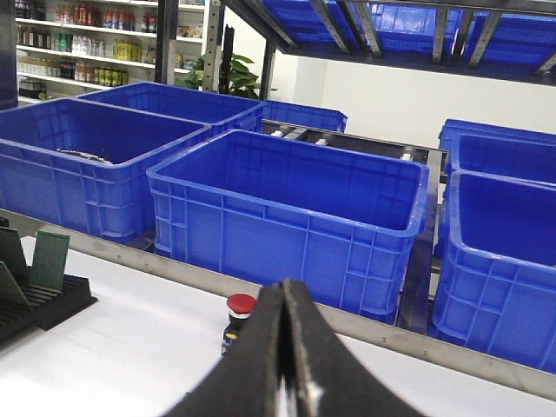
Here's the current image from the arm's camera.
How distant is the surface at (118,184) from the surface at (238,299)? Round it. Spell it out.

thirty-one centimetres

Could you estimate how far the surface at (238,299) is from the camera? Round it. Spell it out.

fifty-three centimetres

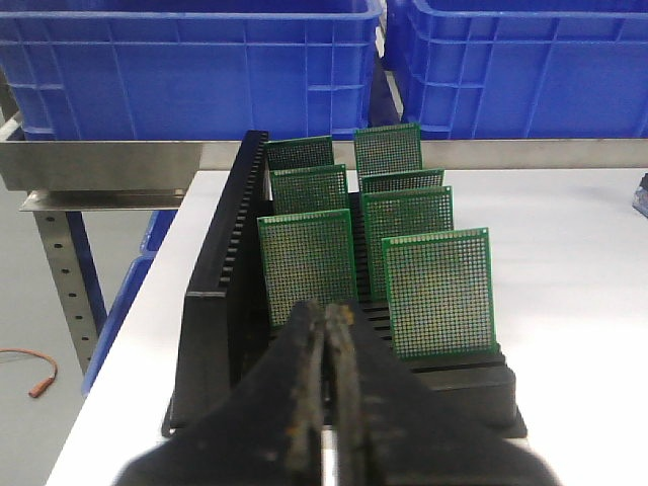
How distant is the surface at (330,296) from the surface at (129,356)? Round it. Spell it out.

fourteen centimetres

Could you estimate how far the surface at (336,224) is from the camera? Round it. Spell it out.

thirty-three centimetres

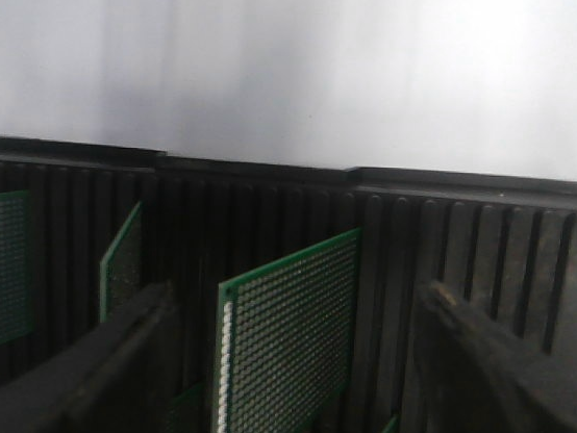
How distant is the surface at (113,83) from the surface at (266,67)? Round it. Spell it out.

seven centimetres

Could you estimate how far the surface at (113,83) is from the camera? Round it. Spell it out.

twenty-three centimetres

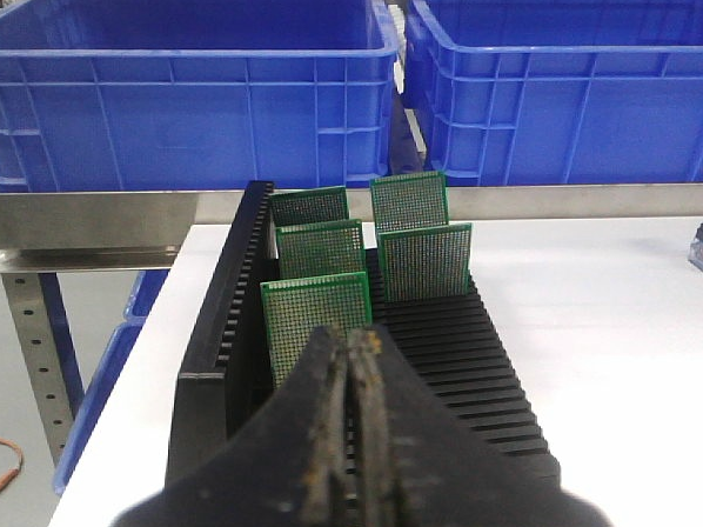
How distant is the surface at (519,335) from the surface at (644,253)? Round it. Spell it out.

twenty centimetres

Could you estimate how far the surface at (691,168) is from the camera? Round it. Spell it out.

sixty centimetres

